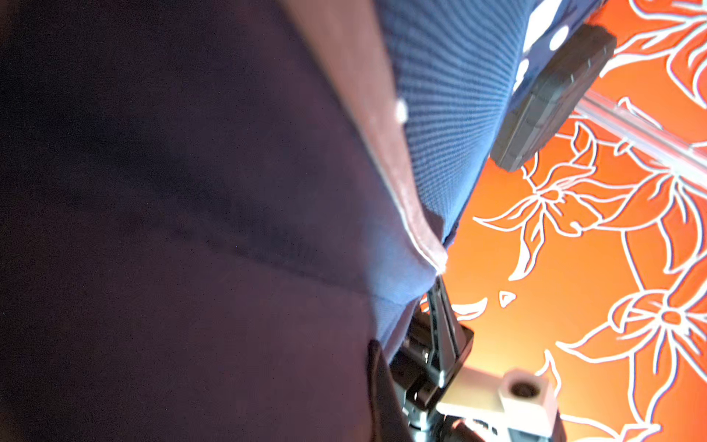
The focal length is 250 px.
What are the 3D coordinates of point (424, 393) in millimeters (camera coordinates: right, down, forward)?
(57, 147, 215)

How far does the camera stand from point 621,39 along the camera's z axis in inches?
17.39

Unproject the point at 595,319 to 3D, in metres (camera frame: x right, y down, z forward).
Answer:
(0.519, 0.219, 0.542)

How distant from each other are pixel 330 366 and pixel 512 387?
0.198 meters

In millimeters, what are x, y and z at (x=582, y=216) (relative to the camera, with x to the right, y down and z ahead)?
(522, 9, 579)

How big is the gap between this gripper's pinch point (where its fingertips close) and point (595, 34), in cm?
53.0

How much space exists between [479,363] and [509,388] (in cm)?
53.0

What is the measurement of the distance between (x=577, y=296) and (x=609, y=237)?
0.141 m

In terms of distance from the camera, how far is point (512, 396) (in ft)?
0.611

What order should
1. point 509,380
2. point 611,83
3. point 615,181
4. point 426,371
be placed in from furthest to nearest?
point 615,181
point 611,83
point 426,371
point 509,380

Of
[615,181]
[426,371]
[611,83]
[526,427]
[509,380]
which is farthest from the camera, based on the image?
[615,181]

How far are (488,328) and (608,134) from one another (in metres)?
0.516

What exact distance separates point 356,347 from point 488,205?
693 millimetres

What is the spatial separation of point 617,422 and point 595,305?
0.702 feet

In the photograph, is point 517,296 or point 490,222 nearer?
point 517,296

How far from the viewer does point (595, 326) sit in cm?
54.1

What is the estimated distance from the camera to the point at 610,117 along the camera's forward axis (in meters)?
0.565

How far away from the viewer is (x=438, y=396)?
218mm

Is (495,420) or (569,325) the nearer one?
(495,420)

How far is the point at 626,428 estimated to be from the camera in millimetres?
498

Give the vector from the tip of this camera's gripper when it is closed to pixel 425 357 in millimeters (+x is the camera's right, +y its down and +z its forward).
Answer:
(61, 71, 130)

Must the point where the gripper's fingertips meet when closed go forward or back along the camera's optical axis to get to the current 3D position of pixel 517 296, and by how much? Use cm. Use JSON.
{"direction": "forward", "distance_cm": 52.0}

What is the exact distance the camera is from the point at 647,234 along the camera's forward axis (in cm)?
52.4

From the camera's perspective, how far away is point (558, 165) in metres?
0.614

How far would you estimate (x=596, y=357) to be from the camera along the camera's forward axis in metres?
0.533

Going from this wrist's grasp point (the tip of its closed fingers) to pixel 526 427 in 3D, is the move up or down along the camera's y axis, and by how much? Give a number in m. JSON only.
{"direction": "down", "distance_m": 0.093}

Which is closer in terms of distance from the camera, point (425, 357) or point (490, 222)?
point (425, 357)
